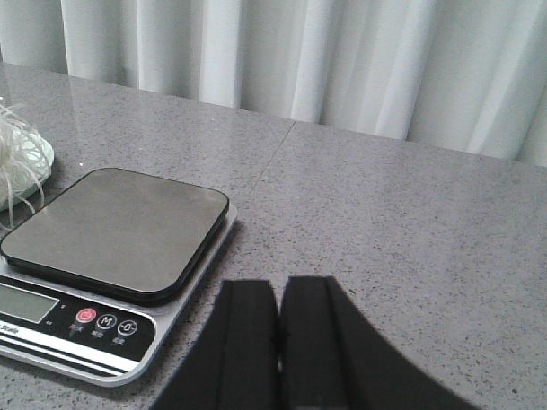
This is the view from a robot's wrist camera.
Could you figure out which of the point at [528, 156] and the point at [181, 223] is farther away?
Answer: Of the point at [528, 156] and the point at [181, 223], the more distant from the viewpoint is the point at [528, 156].
Could you figure out which of the point at [240, 290] and the scale near [101, 323] is farther away?
Answer: Of the point at [240, 290] and the scale near [101, 323], the more distant from the viewpoint is the scale near [101, 323].
Could you figure out which of the point at [489, 220] and the point at [488, 353] is farther away?
Answer: Of the point at [489, 220] and the point at [488, 353], the more distant from the viewpoint is the point at [489, 220].
Could you figure out which of the point at [355, 376] and the point at [359, 118] is farther away?
Answer: Of the point at [355, 376] and the point at [359, 118], the more distant from the viewpoint is the point at [359, 118].
What's the straight distance from the scale near [101, 323] over to the point at [359, 118], in centimeters? A rough figure will do.
Answer: The real-world distance between the scale near [101, 323] and the point at [359, 118] is approximately 52cm.
